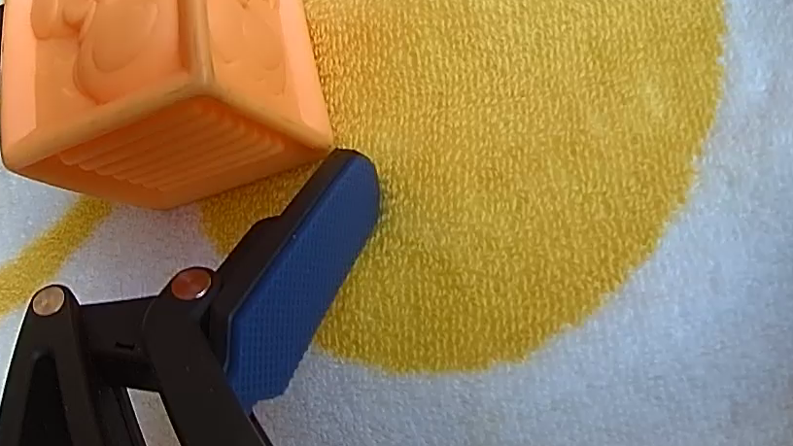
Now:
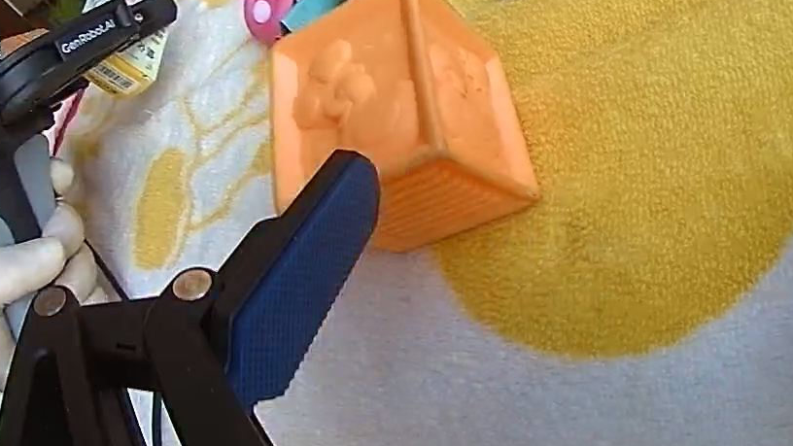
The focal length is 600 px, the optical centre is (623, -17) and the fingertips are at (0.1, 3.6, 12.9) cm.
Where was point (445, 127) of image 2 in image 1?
[213, 46]
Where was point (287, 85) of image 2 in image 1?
out of view
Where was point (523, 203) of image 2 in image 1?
[313, 155]
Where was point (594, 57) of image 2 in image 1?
out of view
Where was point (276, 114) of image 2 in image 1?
[11, 14]
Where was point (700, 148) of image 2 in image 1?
[544, 98]
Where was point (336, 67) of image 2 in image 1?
out of view
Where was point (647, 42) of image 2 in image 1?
out of view
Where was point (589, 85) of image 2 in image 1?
[405, 4]
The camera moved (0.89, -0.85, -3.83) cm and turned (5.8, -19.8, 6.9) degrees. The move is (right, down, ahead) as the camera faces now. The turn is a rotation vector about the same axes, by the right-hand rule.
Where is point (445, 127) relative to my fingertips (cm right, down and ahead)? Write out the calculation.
In image 1: (213, 46)
Lens distortion: too large to triangulate
Depth by eye ≈ 12.9 cm
Right of the camera ≈ -4.0 cm
Down from the camera ≈ 3.2 cm
Offset = (right, down, depth) − fingertips = (-4.0, 3.2, 12.9) − (0.1, 3.6, 12.9) = (-4.1, -0.4, 0.0) cm
Between the fingers? maybe
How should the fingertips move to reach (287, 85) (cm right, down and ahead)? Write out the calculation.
In image 1: out of view, so can't triangulate
Depth by eye ≈ 14.3 cm
Right of the camera ≈ -9.1 cm
Down from the camera ≈ 2.8 cm
Offset = (right, down, depth) − fingertips = (-9.1, 2.8, 14.3) − (0.1, 3.6, 12.9) = (-9.2, -0.8, 1.4) cm
Between the fingers? no
